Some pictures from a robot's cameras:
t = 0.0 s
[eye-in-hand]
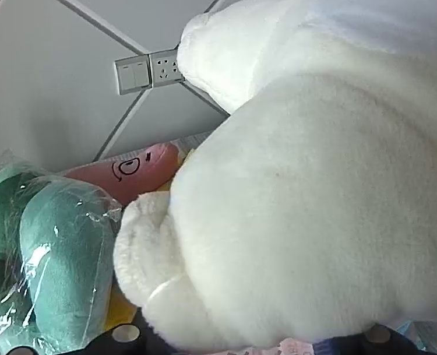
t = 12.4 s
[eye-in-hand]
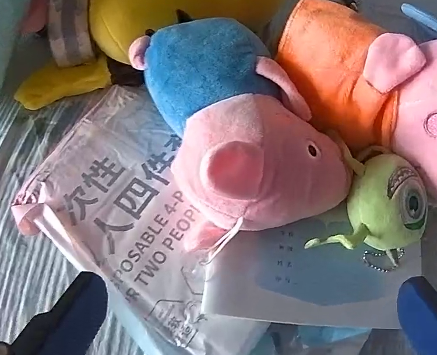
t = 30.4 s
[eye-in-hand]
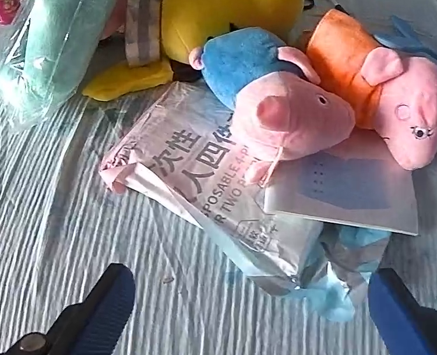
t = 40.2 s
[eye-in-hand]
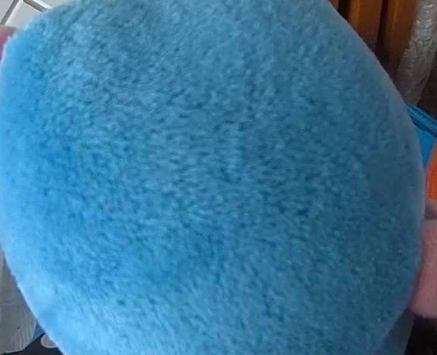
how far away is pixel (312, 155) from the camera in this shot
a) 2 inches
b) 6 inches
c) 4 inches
a
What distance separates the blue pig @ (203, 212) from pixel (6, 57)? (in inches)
2 inches
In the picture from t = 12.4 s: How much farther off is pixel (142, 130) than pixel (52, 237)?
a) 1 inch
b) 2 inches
b
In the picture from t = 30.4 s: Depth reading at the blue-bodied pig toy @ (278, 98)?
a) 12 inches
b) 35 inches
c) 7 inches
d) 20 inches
a
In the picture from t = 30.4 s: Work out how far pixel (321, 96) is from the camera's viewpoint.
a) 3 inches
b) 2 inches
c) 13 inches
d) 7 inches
c
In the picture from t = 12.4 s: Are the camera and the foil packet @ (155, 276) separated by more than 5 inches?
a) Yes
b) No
a
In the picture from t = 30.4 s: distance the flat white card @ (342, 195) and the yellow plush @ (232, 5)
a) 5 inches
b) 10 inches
b
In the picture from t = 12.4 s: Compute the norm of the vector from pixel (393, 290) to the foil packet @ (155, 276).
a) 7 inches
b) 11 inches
a
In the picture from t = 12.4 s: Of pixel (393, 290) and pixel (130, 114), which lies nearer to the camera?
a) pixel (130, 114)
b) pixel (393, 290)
b
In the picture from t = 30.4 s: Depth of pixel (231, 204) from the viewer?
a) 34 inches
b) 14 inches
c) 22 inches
b
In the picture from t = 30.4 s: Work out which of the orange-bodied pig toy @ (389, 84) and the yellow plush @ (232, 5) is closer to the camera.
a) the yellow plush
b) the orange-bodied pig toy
b
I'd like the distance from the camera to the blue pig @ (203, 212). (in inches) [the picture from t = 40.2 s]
2 inches
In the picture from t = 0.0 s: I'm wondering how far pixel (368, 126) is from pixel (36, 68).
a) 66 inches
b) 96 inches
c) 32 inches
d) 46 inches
c
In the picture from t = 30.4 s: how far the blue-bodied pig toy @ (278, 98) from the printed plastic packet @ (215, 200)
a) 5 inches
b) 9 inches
a
